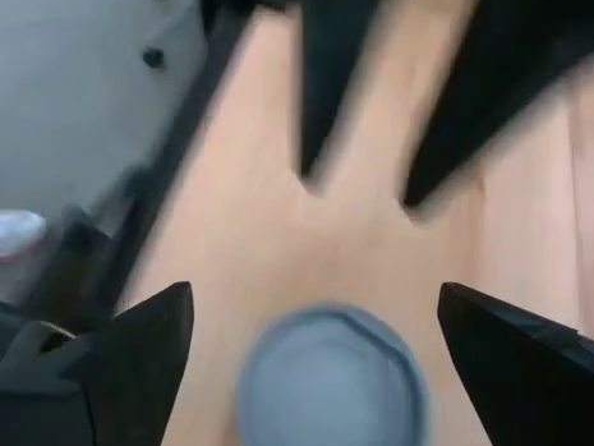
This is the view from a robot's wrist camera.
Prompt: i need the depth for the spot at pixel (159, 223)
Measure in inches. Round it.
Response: Close to 8 inches.

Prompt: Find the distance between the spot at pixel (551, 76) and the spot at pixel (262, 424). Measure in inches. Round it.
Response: It's about 6 inches.

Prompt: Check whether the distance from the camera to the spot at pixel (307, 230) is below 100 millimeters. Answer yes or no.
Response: no

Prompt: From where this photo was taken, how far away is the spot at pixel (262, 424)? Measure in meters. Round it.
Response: Somewhere near 0.16 meters.

